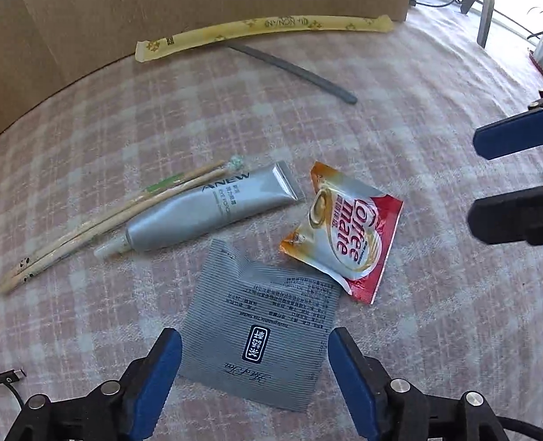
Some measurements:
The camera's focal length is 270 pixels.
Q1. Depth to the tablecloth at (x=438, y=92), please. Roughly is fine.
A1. 19 cm

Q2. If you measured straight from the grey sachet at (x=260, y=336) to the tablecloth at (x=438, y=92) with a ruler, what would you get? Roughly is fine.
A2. 24 cm

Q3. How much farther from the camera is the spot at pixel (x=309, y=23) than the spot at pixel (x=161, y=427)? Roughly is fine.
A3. 10 cm

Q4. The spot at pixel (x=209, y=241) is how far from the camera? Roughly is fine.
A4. 16 cm

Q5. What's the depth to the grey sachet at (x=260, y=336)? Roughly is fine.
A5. 14 cm

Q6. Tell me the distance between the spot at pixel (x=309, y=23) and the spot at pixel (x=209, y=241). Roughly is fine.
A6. 23 cm

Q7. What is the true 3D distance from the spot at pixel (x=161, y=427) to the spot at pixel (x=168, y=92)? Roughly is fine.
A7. 25 cm

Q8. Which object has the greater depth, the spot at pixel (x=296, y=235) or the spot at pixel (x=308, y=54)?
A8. the spot at pixel (x=308, y=54)

